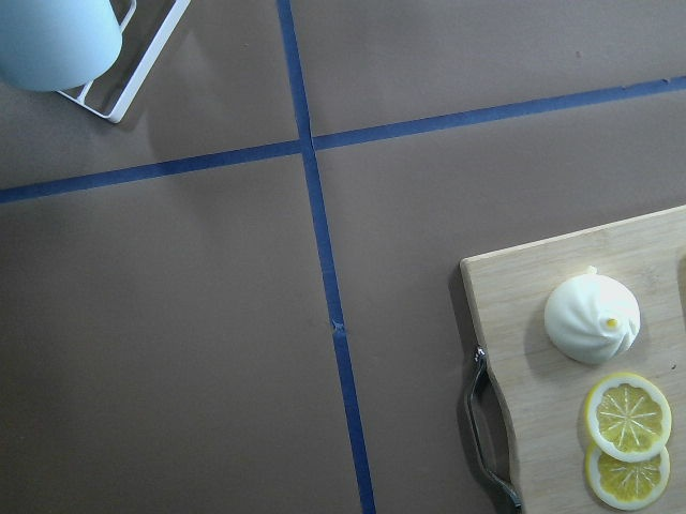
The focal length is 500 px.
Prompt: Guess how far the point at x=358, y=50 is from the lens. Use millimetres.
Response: 361mm

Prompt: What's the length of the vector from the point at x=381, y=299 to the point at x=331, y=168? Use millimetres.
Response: 101mm

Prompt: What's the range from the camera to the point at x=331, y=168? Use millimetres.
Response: 360mm

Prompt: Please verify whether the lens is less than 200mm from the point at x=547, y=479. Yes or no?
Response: No

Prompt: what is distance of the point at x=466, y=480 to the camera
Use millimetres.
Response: 356mm

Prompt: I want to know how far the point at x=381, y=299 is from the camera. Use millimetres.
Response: 358mm

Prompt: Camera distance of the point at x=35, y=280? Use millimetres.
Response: 356mm

